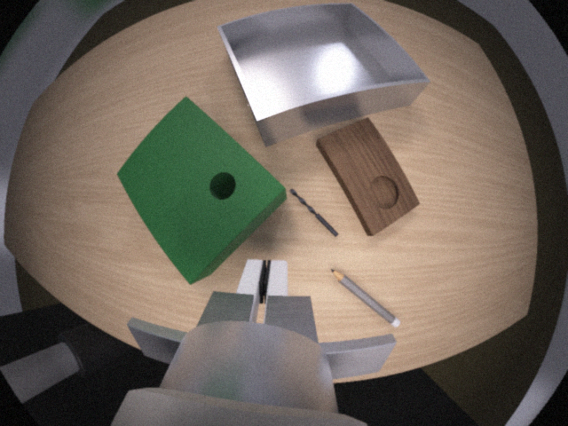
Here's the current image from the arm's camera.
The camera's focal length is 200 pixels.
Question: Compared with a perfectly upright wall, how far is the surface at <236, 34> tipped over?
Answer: roughly 0 deg

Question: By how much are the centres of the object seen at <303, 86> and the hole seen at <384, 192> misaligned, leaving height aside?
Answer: roughly 15.3 centimetres

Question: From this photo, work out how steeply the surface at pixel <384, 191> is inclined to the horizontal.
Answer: roughly 0 deg

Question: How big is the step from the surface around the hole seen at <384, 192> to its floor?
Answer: roughly 0.5 centimetres

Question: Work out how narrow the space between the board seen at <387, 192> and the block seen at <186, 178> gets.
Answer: roughly 4.6 centimetres

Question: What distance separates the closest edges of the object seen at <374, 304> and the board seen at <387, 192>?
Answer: roughly 3.8 centimetres

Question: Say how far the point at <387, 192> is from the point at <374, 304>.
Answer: roughly 9.8 centimetres

